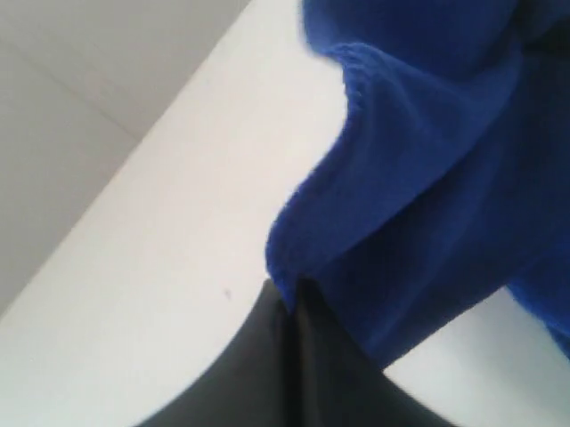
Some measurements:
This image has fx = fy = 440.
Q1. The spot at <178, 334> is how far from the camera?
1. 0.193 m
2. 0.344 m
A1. 2.

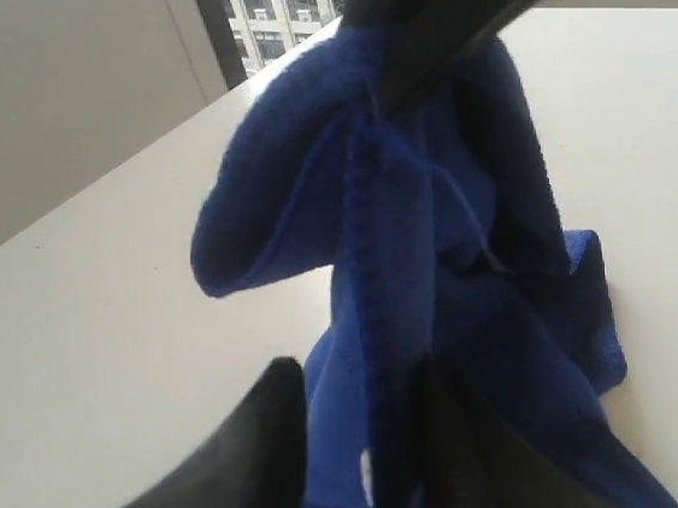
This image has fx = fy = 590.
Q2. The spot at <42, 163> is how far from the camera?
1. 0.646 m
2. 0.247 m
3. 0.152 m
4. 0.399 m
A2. 1.

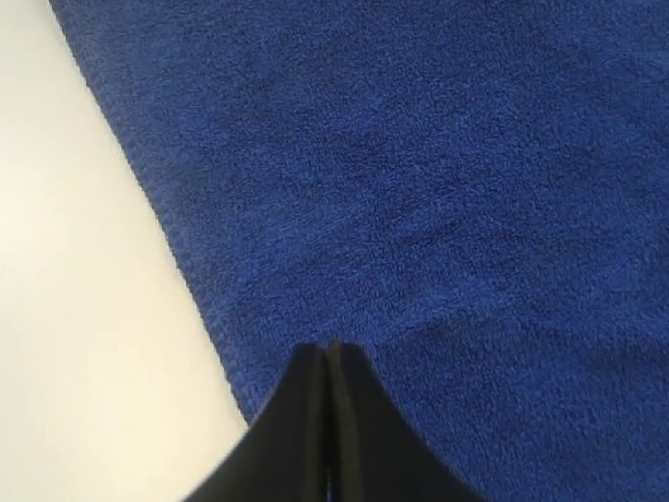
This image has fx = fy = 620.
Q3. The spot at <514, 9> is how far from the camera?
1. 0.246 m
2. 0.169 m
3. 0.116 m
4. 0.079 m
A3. 1.

